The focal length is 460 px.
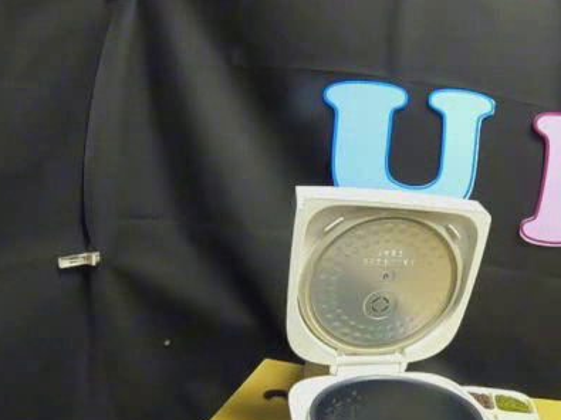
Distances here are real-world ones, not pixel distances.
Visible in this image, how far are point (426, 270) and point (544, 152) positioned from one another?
1.550 ft

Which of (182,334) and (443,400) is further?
(182,334)

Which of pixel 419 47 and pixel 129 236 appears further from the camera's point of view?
pixel 129 236

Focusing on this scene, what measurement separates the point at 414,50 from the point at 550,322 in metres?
0.674

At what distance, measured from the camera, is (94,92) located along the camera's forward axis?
94.9 centimetres

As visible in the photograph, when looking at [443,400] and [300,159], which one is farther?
[300,159]

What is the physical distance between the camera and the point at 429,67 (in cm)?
83.0

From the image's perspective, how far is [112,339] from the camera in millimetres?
963

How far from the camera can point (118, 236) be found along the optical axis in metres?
0.981

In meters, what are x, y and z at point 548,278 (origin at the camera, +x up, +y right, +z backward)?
(-0.127, 0.524, -0.769)

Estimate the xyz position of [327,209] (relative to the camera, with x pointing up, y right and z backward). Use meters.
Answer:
(0.002, 0.050, -0.490)

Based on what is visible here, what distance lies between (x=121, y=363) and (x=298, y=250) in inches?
27.69

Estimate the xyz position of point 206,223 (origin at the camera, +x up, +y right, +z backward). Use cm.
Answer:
(-2.9, -15.6, -95.5)

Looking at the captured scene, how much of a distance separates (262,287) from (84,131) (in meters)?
0.560

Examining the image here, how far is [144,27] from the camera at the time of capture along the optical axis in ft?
3.111

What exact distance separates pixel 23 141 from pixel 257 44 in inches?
20.10

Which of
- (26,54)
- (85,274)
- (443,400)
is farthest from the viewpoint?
(85,274)

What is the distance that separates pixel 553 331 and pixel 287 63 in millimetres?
817

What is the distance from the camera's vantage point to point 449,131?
830 millimetres

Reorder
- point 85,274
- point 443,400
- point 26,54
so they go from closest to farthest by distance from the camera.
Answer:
point 443,400 → point 26,54 → point 85,274

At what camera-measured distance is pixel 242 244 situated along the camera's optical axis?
37.19 inches

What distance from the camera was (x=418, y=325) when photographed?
21.64 inches

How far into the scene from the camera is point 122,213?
3.222ft
